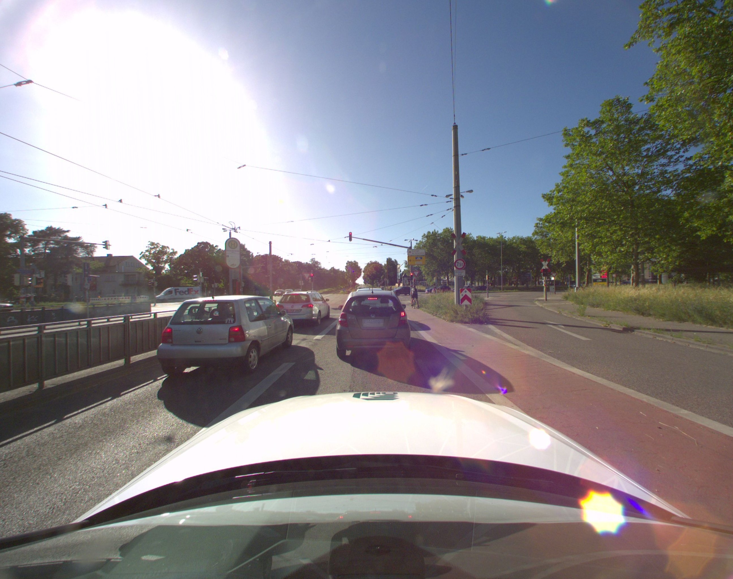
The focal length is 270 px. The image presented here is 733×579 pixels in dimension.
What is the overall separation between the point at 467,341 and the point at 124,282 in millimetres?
83882

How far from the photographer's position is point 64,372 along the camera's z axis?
14.6 ft

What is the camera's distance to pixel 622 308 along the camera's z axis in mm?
14025

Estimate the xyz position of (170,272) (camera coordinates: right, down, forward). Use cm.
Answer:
(-4260, -319, 5819)

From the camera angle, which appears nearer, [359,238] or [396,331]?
[396,331]

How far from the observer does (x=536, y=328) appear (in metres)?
10.3

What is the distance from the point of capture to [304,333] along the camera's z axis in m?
9.83

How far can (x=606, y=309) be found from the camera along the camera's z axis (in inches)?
593

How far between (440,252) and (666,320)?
66.9 m

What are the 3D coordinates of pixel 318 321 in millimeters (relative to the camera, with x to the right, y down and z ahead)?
(-2270, 1420, 11734)

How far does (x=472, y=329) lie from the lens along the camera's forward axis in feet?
33.3

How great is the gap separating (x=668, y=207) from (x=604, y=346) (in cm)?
1793

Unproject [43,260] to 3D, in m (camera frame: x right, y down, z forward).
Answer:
(-69.94, -5.75, 58.47)

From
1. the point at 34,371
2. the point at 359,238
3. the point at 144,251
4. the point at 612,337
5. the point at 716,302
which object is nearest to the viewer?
the point at 34,371

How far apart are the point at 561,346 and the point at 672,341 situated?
365cm

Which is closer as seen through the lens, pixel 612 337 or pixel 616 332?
pixel 612 337

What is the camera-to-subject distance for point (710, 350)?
21.7 feet

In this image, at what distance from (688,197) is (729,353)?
20.3 metres

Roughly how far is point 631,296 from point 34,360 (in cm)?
2072

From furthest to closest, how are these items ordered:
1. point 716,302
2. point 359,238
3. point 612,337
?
point 359,238, point 716,302, point 612,337

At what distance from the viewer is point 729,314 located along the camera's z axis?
334 inches

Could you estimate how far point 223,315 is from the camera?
5.81 m

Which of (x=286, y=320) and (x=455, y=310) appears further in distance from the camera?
(x=455, y=310)
